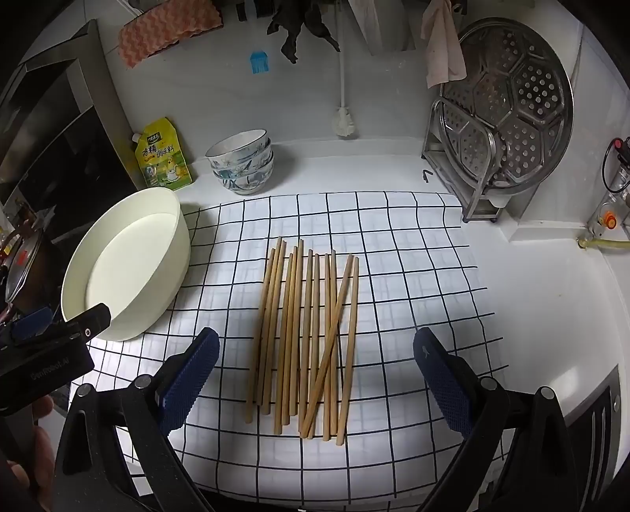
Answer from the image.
Operator: Guess how far the surface at (157,390) is from the lens.
Robot: 60 mm
Operator: what's the real distance the surface at (157,390) to the surface at (508,363)
Robot: 354 mm
Operator: Between the surface at (147,366) and the surface at (508,363), which is at greater depth?
Robot: The surface at (147,366)
Operator: Which is closer to where the photo was taken from, the surface at (339,364) or the surface at (419,254)?
Robot: The surface at (339,364)
Operator: Calculate the distance from the surface at (315,307) to the surface at (147,366).
Robot: 252 mm
Operator: Roughly how far is the surface at (339,364) from the surface at (222,459) in the actual scene?
Robot: 180 mm
